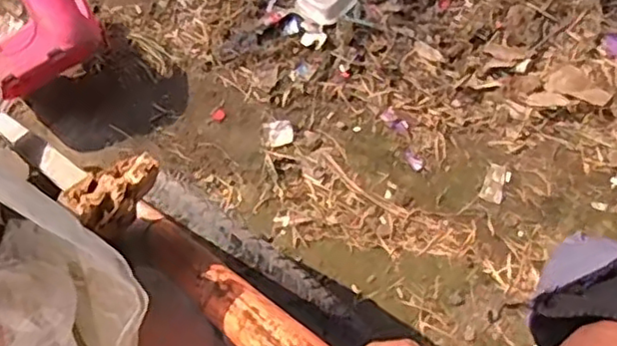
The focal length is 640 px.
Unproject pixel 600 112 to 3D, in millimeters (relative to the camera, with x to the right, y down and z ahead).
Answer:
(712, -149, 1555)

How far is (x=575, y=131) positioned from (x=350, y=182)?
56.3 centimetres

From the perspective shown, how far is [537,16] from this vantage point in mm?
1625

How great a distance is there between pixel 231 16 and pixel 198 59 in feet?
0.493

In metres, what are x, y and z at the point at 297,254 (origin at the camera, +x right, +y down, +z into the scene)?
(-0.027, 0.193, 1.531)

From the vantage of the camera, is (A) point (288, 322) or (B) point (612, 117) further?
(B) point (612, 117)

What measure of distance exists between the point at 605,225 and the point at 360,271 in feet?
1.892

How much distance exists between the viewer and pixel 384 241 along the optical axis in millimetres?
1523

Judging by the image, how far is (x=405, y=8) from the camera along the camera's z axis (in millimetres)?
1672

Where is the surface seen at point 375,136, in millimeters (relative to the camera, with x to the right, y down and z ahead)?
(169, -94, 1610)

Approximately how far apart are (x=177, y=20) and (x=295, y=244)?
70.4cm

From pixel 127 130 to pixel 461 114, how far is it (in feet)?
2.803

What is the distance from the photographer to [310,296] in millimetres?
994

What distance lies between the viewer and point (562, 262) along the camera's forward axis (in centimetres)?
88.4

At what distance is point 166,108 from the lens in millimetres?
1680

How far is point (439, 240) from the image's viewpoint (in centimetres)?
152.6

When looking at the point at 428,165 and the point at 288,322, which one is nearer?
the point at 288,322

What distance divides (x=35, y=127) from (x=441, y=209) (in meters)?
1.047

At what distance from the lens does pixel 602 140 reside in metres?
1.544

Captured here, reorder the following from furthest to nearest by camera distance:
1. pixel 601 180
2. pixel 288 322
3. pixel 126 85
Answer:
pixel 126 85
pixel 601 180
pixel 288 322

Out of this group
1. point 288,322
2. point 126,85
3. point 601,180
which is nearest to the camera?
point 288,322

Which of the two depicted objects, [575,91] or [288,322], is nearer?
[288,322]

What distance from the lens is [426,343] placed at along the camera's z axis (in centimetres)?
145.6
